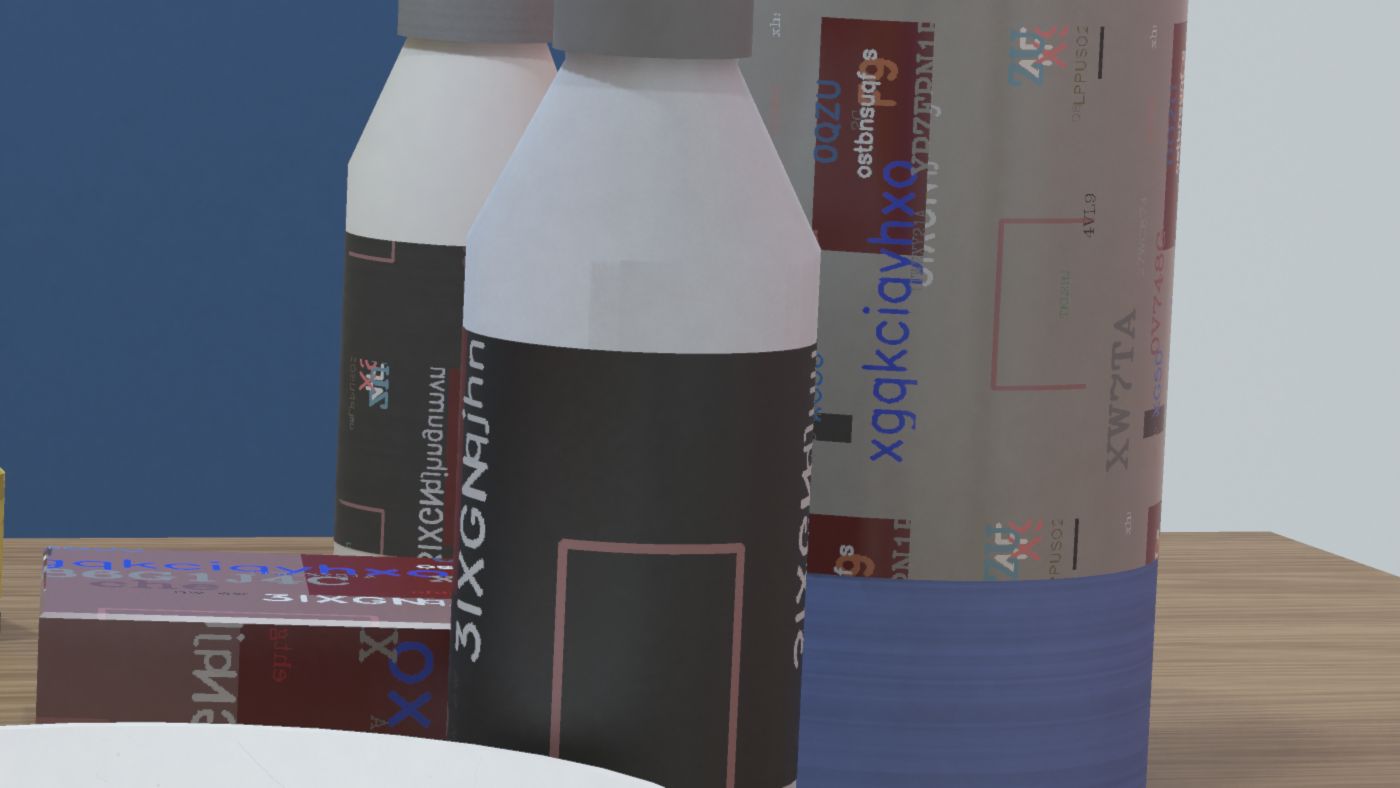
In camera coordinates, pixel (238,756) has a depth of 92.2 cm.
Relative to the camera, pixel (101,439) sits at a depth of 161.0 cm.
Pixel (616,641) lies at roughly 92.0 cm from the camera.
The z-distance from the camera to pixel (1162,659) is 117.3 cm.
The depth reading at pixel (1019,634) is 99.2 cm.
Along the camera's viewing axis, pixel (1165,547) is 132.4 cm out.
